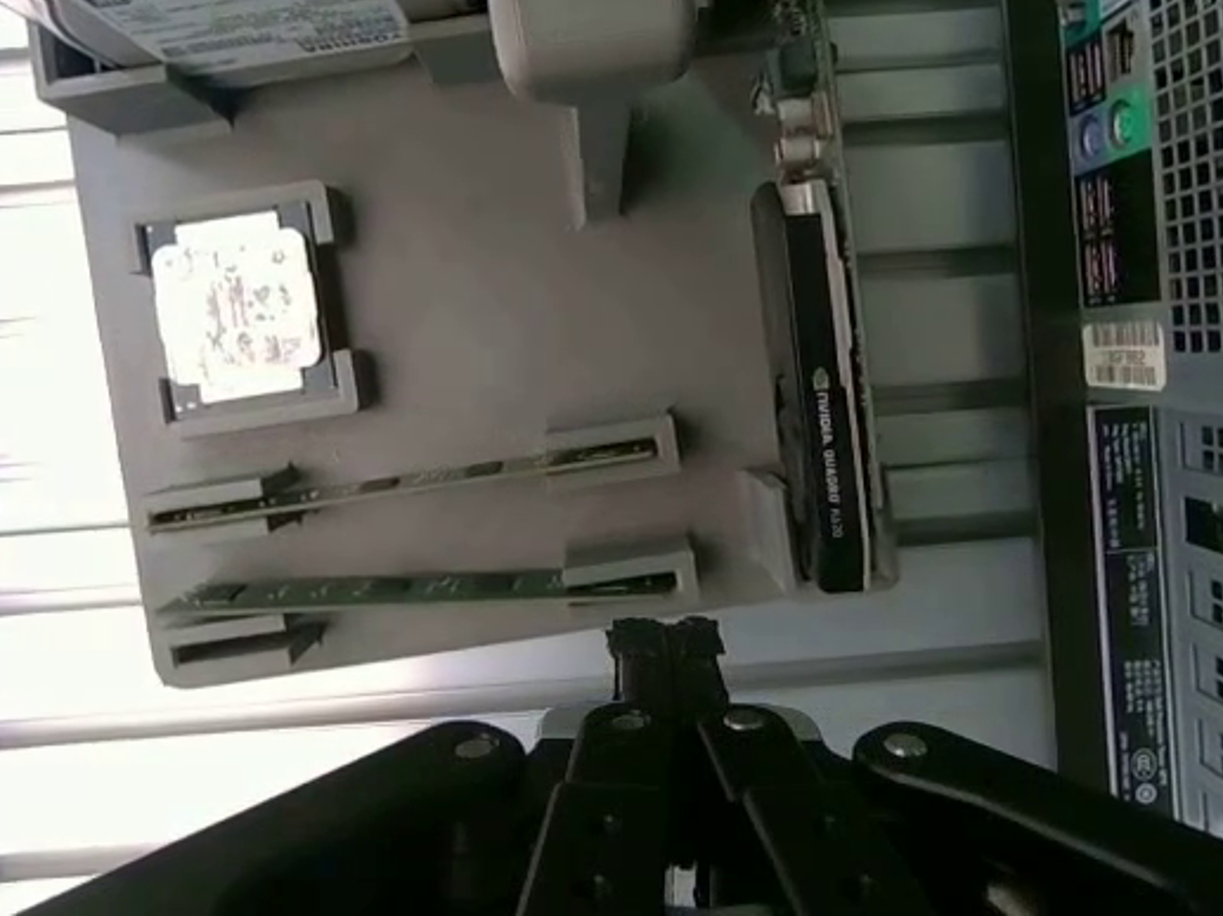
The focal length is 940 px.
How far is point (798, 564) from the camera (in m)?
0.232
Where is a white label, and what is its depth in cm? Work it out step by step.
Location: (1124, 349)
Endpoints: (1123, 323), (1123, 386)
Apparent span = 386 - 323 = 63 px
Real span ≈ 1.7 cm
Distance = focal length * real span / apparent span = 940 * 1.7 / 63 = 25.4 cm
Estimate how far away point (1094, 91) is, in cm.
24.5
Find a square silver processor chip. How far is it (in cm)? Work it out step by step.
Location: (235, 289)
Endpoints: (223, 219), (250, 395)
Apparent span = sqrt((250 - 223)^2 + (395 - 219)^2) = 178 px
Real span ≈ 4.9 cm
Distance = focal length * real span / apparent span = 940 * 4.9 / 178 = 25.9 cm
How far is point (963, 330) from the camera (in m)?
0.278
